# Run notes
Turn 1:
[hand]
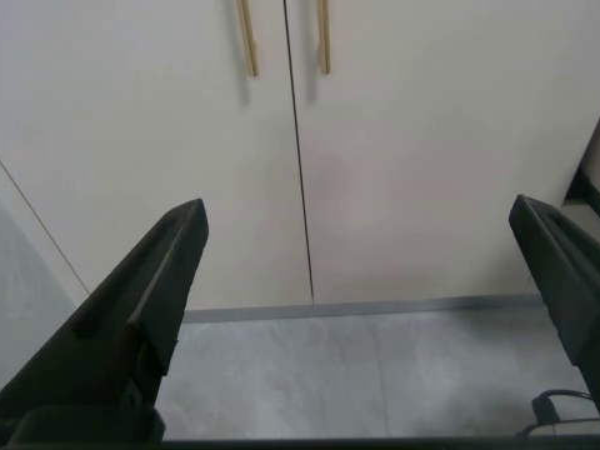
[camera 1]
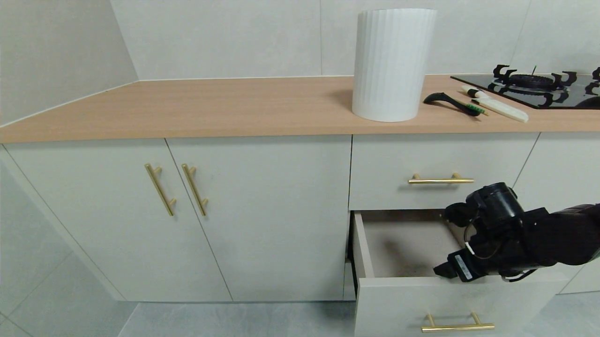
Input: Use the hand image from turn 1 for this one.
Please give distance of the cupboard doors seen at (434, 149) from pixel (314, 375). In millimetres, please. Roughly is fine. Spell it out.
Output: Four hundred eighty-two millimetres.
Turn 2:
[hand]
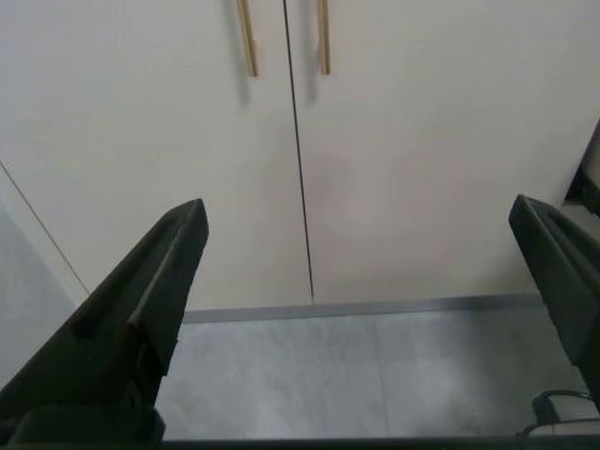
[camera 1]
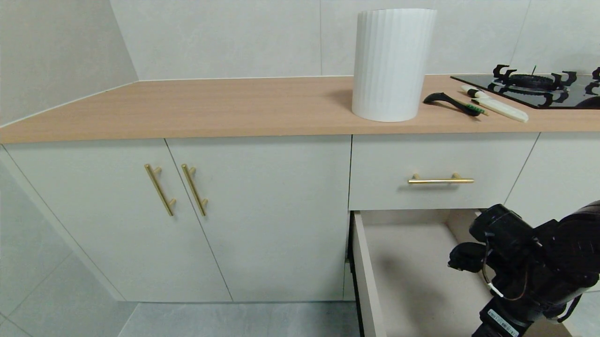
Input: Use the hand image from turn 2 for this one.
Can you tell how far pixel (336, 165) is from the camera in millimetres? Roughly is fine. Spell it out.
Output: Five hundred fifty-eight millimetres.
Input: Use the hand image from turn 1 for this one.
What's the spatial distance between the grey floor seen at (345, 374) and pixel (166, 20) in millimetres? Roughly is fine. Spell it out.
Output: Six hundred forty-four millimetres.
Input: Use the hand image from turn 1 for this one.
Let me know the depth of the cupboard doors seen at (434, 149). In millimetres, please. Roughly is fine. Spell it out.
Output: Five hundred forty millimetres.
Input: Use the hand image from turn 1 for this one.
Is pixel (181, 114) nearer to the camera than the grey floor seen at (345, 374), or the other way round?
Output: Pixel (181, 114).
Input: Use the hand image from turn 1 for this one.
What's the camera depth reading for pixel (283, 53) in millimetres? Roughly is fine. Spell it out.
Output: Four hundred sixty millimetres.
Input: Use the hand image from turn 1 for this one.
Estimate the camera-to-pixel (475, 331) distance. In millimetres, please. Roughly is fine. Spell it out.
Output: Eight hundred eight millimetres.
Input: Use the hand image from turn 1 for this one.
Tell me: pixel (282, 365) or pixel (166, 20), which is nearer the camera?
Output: Pixel (166, 20).
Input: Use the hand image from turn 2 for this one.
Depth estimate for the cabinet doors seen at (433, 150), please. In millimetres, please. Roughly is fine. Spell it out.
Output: Five hundred thirty-nine millimetres.
